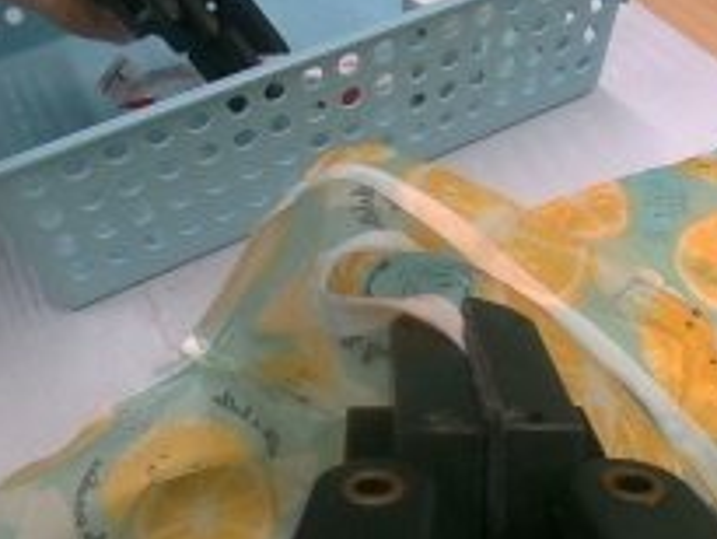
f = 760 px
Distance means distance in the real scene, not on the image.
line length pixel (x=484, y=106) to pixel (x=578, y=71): 5.3 centimetres
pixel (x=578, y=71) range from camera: 35.5 centimetres
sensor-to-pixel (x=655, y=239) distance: 30.3 centimetres
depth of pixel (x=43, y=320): 31.0 centimetres
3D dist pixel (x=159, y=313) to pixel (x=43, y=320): 4.8 centimetres
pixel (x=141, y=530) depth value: 22.4 centimetres
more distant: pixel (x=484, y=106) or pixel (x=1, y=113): pixel (x=1, y=113)
